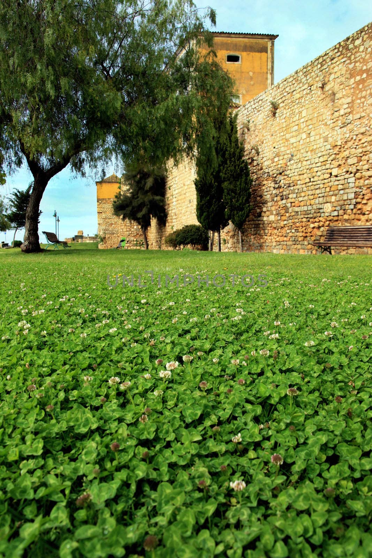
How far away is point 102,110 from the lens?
37.2ft

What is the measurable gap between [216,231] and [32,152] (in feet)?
28.9

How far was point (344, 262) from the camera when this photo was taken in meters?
7.82

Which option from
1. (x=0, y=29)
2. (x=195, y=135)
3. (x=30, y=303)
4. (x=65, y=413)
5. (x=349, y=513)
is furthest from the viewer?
(x=195, y=135)

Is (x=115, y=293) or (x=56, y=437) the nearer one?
(x=56, y=437)

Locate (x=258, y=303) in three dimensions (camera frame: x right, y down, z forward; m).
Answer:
(0.75, 0.25, 3.51)

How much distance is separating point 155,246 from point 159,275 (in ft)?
76.8

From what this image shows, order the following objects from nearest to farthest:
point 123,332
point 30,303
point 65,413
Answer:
1. point 65,413
2. point 123,332
3. point 30,303

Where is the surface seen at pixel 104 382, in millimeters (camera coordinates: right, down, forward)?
(-429, 544, 1779)

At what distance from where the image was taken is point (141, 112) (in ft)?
38.6

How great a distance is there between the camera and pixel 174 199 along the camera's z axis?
24.7m

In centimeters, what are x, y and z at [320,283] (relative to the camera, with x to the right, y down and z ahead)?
(186, 6, 468)

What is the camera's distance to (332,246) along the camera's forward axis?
11.5 meters

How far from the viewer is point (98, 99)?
11.2 meters

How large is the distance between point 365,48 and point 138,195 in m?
18.1

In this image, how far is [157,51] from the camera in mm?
12641

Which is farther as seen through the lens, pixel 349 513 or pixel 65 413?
pixel 65 413

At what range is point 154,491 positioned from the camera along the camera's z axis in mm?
1123

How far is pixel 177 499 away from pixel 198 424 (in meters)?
0.45

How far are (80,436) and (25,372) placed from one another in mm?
704

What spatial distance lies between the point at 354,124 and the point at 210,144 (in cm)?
489

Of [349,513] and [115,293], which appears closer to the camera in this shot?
[349,513]

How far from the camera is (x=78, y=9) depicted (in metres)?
11.5
